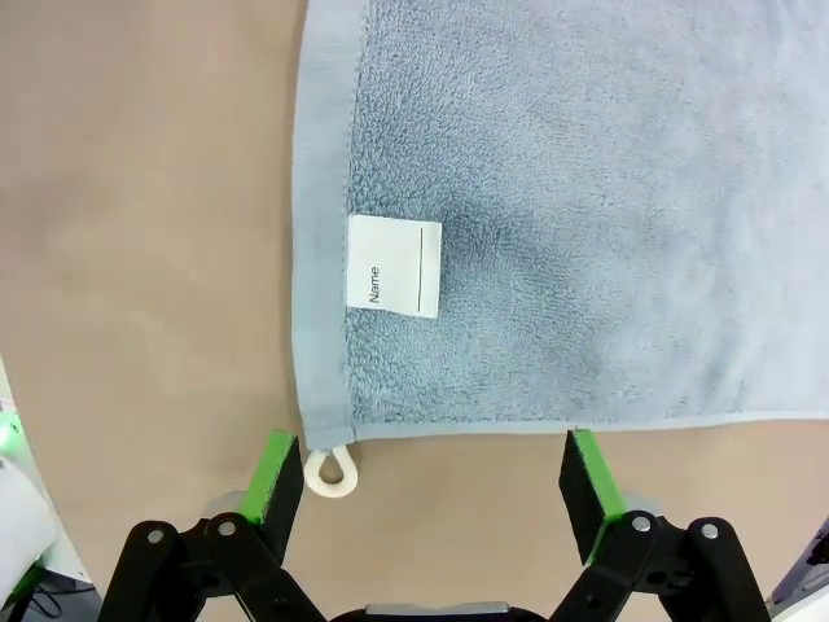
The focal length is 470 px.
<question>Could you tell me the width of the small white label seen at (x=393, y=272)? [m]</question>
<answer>About 0.031 m</answer>
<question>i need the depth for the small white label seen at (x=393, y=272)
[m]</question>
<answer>About 0.158 m</answer>
